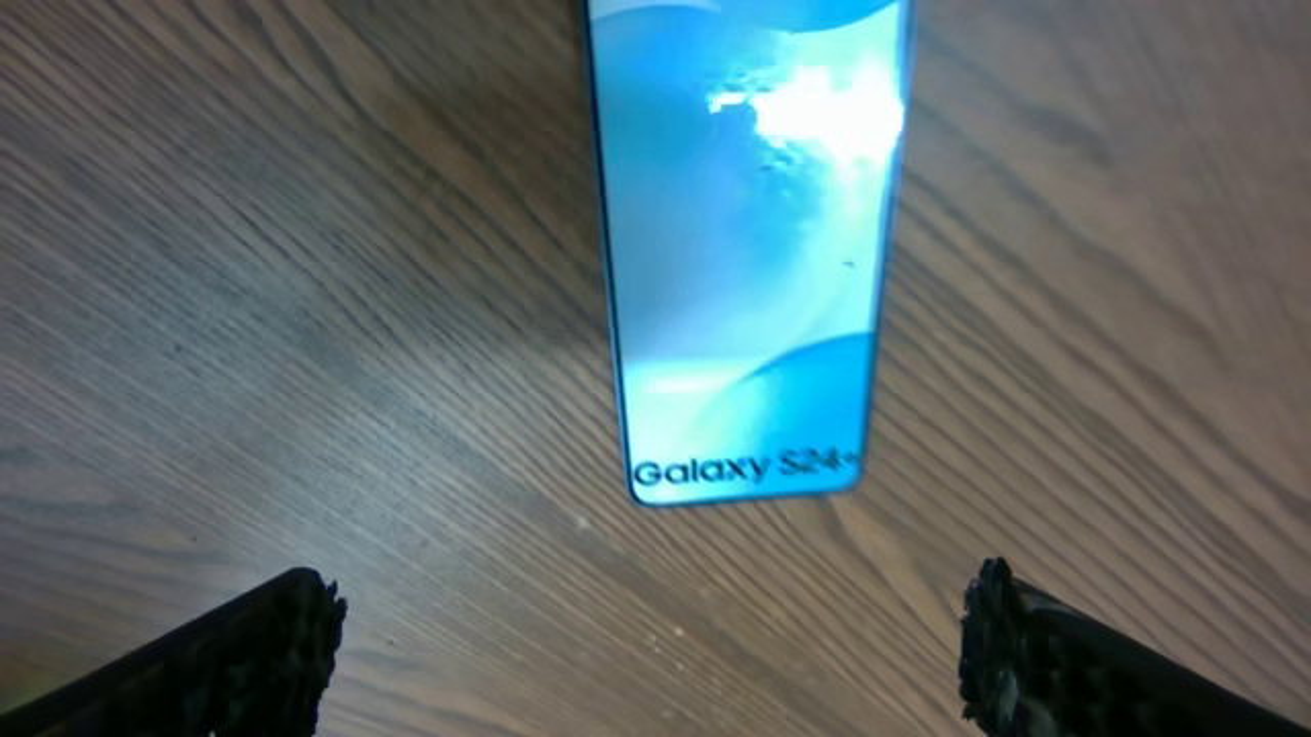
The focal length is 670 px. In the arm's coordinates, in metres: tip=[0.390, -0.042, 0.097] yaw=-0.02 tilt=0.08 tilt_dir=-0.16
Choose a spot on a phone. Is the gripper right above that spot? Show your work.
Phone: pixel (752, 89)
Spot straight below the gripper: (625, 330)
Gap right in the image ≈ 0.031 m
Gap up in the image ≈ 0.063 m
Image right, in the arm's axes = (cos(yaw), sin(yaw)) = (cos(-0.02), sin(-0.02)) = (1.000, -0.020)
Image up, in the arm's axes = (-sin(yaw), cos(yaw)) = (0.020, 1.000)
Move = gap right × image right + gap up × image up = 0.031 × (1.000, -0.020) + 0.063 × (0.020, 1.000) = (0.032, 0.062) m
New position = tip + move = (0.390, -0.042) + (0.032, 0.062) = (0.422, 0.020) m
Distance to move = √(0.032² + 0.062²) = 0.070 m
Lined up (within 0.02 m)? 0.070 ≥ 0.02, so no
